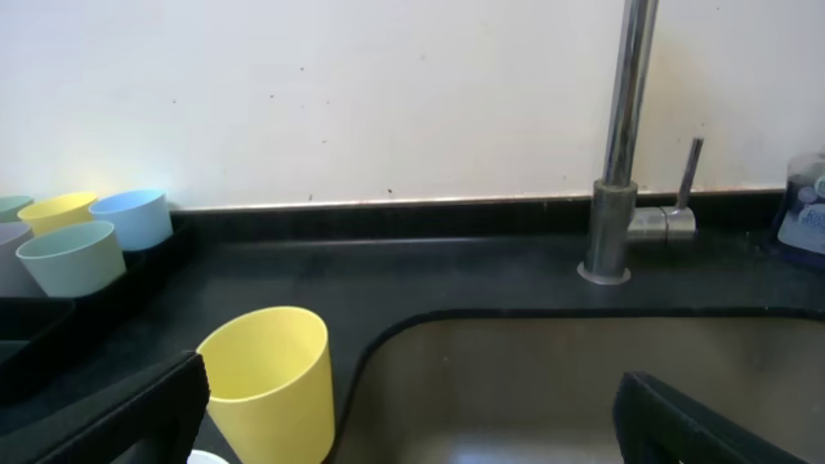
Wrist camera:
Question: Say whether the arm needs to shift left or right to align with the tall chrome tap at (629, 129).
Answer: right

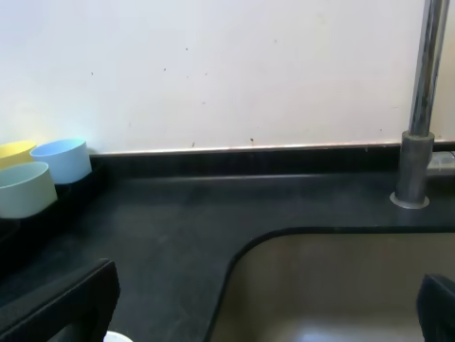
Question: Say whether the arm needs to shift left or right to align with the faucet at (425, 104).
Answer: right

